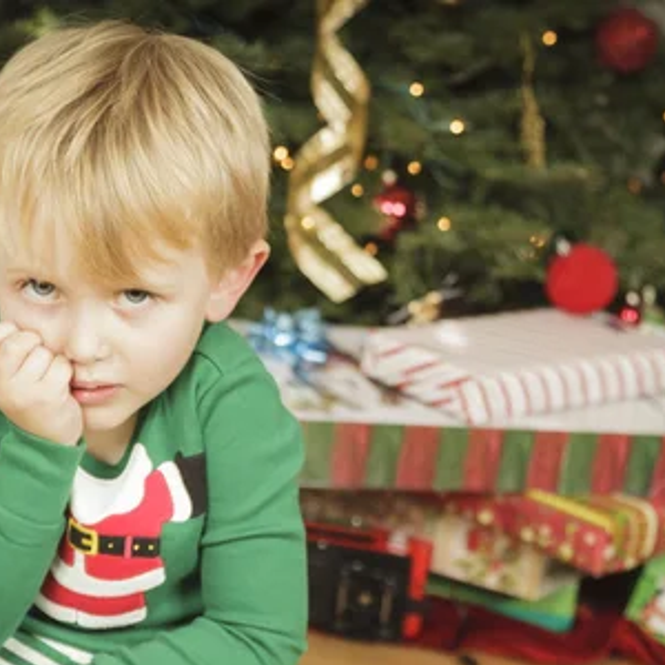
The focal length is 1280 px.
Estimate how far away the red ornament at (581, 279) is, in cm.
184.0
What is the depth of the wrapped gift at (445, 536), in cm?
167.2
